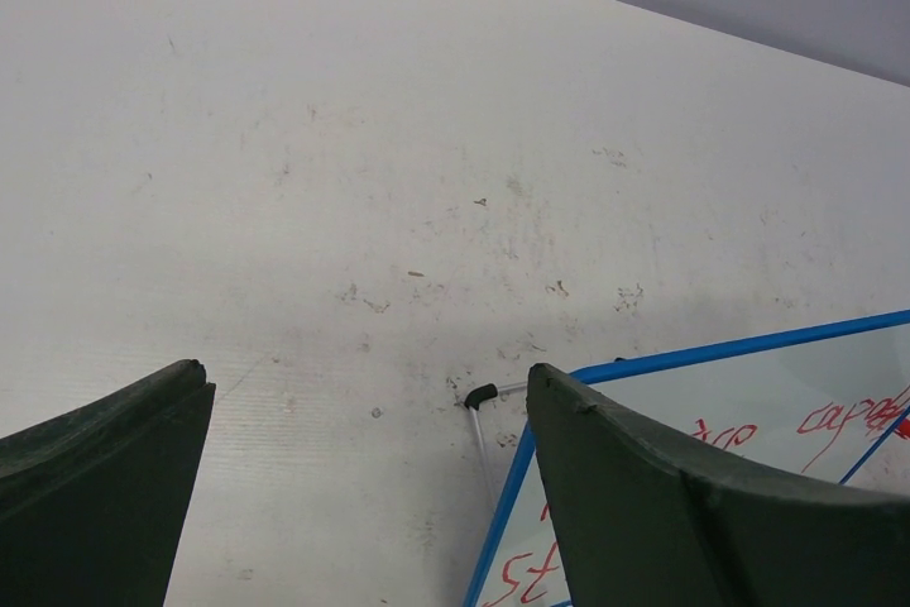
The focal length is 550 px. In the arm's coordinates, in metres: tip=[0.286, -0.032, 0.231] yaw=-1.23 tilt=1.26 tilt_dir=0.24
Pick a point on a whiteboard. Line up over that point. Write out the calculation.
Whiteboard: pixel (798, 397)
Going straight down, the gripper lands at: (276, 452)
Error right in the image ≈ 0.251 m
Error up in the image ≈ 0.022 m
Image right, in the arm's axes = (cos(yaw), sin(yaw)) = (cos(-1.23), sin(-1.23)) = (0.334, -0.942)
Image up, in the arm's axes = (-sin(yaw), cos(yaw)) = (0.942, 0.334)
Move = error right × image right + error up × image up = 0.251 × (0.334, -0.942) + 0.022 × (0.942, 0.334) = (0.105, -0.229) m
Target = tip + move = (0.286, -0.032) + (0.105, -0.229) = (0.391, -0.261) m
Distance to move = √(0.105² + (-0.229)²) = 0.252 m
Lined up before moving (within 0.02 m)? 0.252 ≥ 0.02, so no
